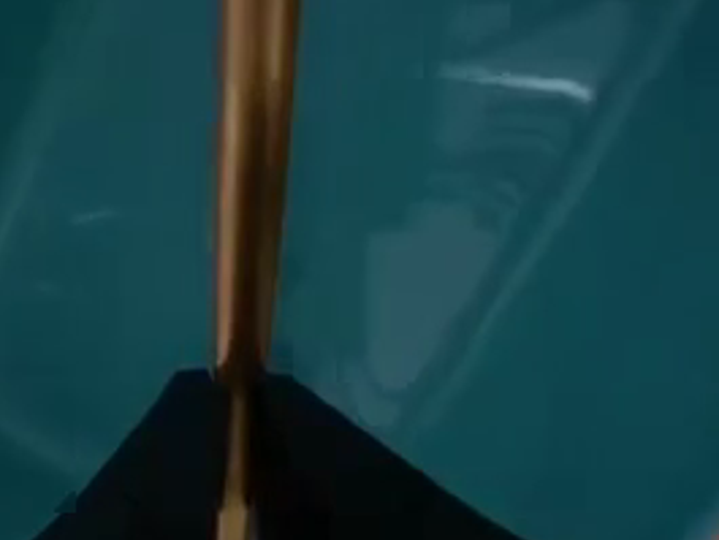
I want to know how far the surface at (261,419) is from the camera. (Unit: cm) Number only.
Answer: 9.4
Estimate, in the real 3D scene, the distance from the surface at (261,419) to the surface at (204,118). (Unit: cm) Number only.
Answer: 10.9
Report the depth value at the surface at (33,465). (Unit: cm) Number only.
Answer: 20.4
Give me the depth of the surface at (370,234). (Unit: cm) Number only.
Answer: 19.5
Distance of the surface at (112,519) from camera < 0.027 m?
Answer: no
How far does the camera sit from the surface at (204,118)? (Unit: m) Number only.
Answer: 0.188
